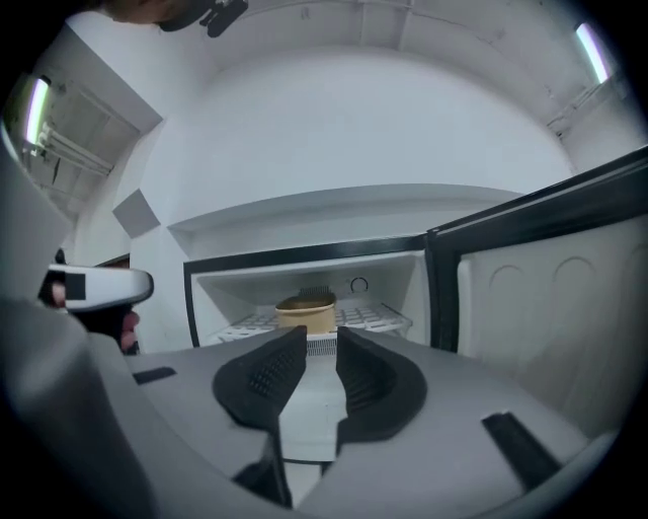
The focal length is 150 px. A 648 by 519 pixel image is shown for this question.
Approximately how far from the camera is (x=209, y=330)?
0.221m

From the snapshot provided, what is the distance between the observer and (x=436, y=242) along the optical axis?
0.160m

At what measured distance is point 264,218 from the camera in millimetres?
643

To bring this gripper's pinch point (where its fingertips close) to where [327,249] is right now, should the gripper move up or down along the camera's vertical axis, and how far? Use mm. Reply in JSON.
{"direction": "up", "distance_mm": 61}

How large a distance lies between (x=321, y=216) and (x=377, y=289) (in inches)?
15.22

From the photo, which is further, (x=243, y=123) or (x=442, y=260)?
(x=243, y=123)

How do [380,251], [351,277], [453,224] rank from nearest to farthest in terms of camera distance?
[453,224]
[380,251]
[351,277]

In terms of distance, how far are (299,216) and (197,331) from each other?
1.775ft

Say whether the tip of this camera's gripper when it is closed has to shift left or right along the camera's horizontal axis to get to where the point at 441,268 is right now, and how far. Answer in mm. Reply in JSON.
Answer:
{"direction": "right", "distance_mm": 143}

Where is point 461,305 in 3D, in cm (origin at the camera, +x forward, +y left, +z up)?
(11.9, -13.7, -5.0)

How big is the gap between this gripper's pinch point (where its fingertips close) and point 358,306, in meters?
0.306

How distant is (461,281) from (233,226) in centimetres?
78.8

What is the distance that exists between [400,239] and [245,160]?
25.40 inches

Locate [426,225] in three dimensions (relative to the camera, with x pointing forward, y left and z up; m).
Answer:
(0.602, -0.457, 0.135)

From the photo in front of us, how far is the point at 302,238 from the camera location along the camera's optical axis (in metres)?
0.627

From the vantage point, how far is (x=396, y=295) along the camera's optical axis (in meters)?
0.283

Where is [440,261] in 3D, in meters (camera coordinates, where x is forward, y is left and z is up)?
(0.154, -0.136, -0.006)

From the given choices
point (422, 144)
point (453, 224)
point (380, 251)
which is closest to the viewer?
point (453, 224)

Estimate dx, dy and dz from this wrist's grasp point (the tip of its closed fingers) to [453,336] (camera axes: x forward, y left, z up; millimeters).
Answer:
(21, -149, -36)

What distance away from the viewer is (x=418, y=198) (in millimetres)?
590

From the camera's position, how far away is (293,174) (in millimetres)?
500

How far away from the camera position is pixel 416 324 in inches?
8.18

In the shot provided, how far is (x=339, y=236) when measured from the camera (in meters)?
0.620

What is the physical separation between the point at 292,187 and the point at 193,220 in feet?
1.517

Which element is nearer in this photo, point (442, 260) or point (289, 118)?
point (442, 260)

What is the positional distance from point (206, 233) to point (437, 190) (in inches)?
42.54

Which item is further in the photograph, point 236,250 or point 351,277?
point 236,250
